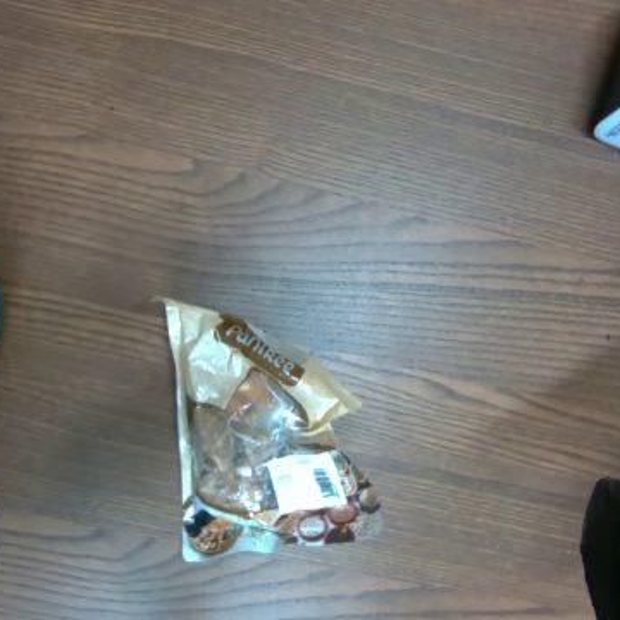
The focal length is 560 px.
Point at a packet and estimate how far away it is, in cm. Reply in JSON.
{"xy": [276, 491], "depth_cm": 39.2}
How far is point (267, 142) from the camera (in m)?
0.43
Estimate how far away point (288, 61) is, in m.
0.43
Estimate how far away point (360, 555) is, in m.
0.43
